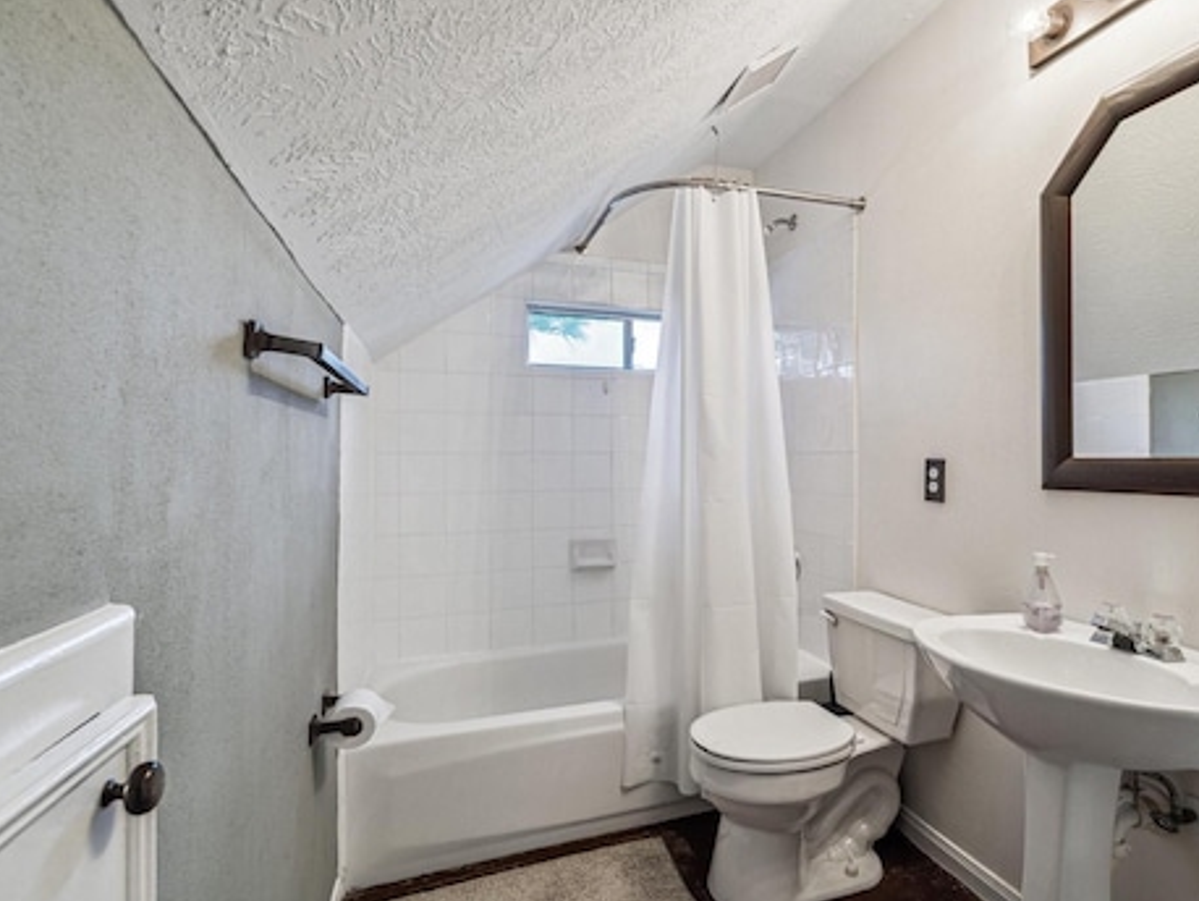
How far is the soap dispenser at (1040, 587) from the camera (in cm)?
136.8
